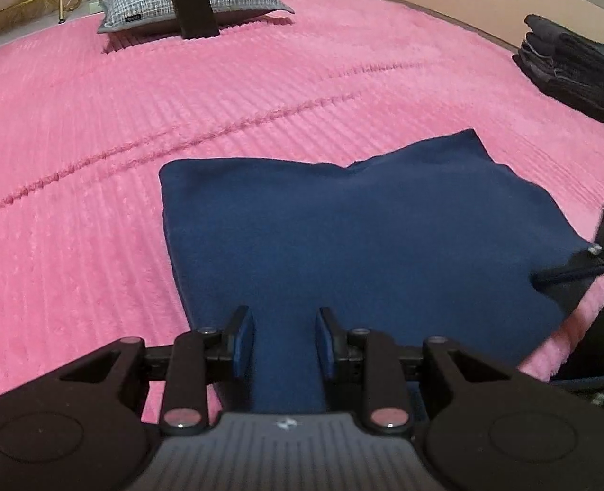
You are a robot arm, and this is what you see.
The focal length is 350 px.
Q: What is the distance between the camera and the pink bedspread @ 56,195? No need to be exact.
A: 26 cm
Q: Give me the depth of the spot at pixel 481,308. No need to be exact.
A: 18 cm
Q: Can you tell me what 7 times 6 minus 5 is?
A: It's 37.
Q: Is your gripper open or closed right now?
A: It's open.
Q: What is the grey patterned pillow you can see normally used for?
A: It is normally used for resting your head on or leaning against.
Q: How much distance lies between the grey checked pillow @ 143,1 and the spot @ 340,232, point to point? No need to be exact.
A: 69 cm
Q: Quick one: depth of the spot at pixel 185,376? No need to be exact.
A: 8 cm
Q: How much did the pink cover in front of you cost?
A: I can't tell its price from the photo.
